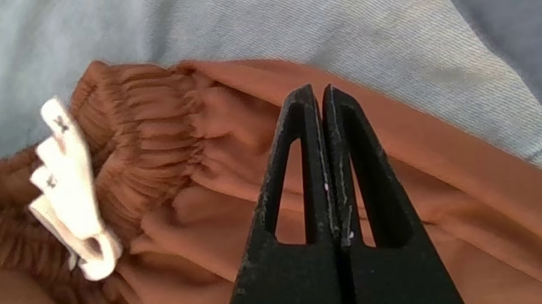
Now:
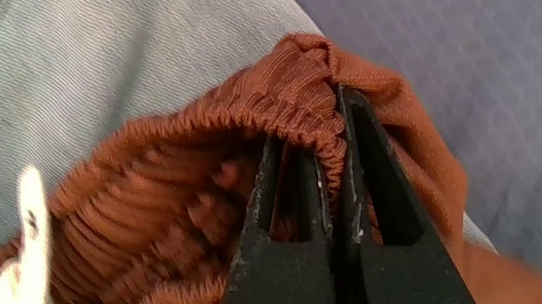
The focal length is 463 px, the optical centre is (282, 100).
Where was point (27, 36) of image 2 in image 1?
out of view
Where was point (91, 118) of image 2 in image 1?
out of view
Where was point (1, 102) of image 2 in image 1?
out of view
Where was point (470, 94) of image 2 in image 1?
out of view
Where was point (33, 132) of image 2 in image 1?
out of view
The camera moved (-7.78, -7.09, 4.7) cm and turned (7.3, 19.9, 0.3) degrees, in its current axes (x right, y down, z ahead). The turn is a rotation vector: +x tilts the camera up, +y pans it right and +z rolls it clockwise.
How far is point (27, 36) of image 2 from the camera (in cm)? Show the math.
Match in image 1: out of view, so can't triangulate
Estimated depth ≈ 18.1 cm
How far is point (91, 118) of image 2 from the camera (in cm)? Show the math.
Match in image 1: out of view, so can't triangulate
Estimated depth ≈ 18.0 cm
